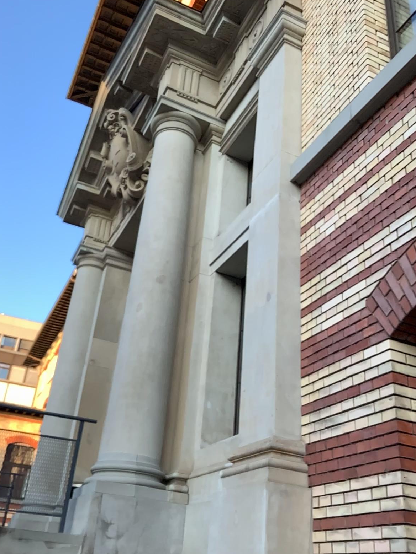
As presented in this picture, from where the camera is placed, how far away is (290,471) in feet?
12.7

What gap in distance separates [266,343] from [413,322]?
142 centimetres

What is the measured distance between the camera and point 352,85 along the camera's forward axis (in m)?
4.87

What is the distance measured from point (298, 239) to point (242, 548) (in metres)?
2.53

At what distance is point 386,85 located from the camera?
13.7ft

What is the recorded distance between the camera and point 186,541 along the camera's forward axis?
4.39m

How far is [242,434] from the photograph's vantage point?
4.50m

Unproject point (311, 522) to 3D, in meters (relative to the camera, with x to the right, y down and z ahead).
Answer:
(0.68, 1.60, 3.71)

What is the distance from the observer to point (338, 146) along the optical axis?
4793 mm

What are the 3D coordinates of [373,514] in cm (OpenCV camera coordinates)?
(96, 138, 328)

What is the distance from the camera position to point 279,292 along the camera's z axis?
15.7 feet

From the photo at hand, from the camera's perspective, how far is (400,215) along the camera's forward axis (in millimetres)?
3744

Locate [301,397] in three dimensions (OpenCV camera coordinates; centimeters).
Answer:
(70, 90, 426)

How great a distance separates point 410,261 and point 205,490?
2.56 meters

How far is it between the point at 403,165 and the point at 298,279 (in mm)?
1351

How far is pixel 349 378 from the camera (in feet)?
12.5
